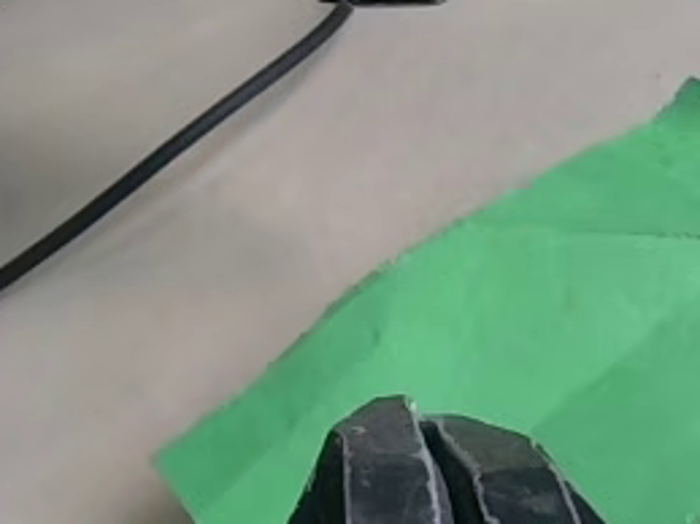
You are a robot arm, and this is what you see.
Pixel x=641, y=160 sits 25.2 cm from the camera.
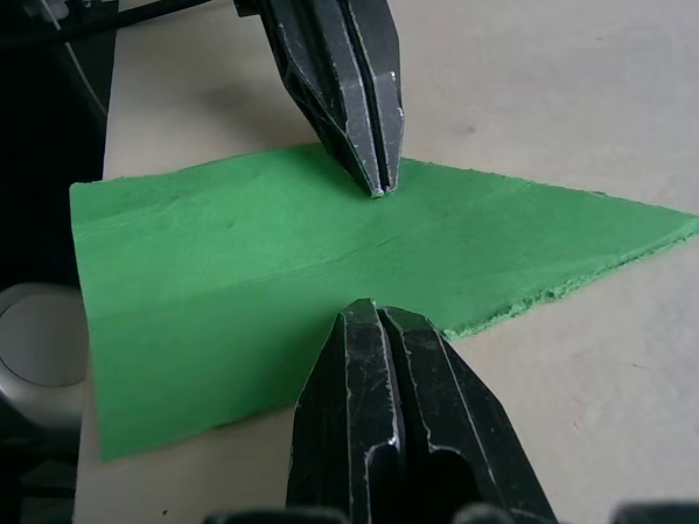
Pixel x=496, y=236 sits 11.5 cm from the camera.
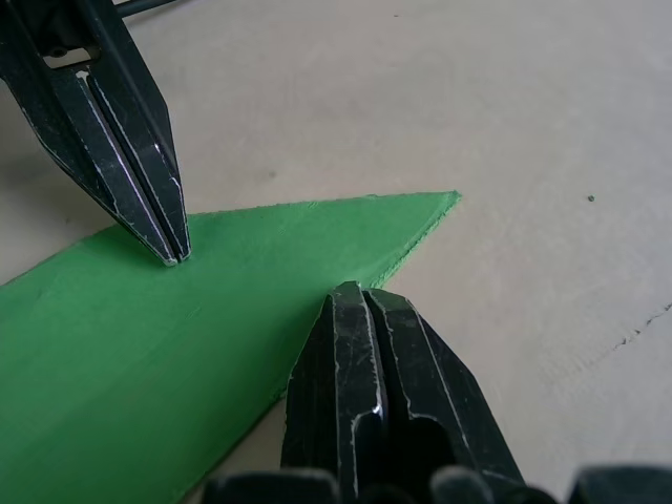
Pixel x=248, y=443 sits 8.6 cm from the camera.
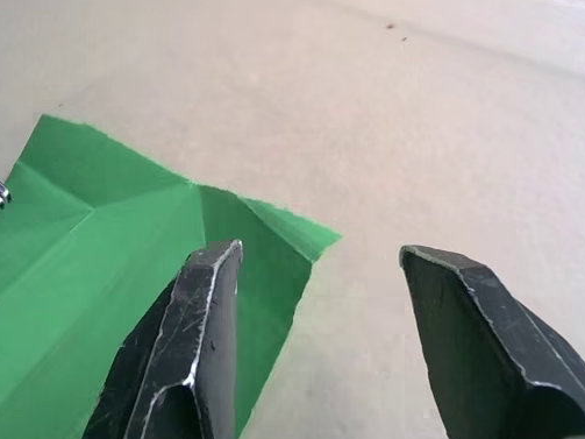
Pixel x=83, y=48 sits 25.5 cm from the camera.
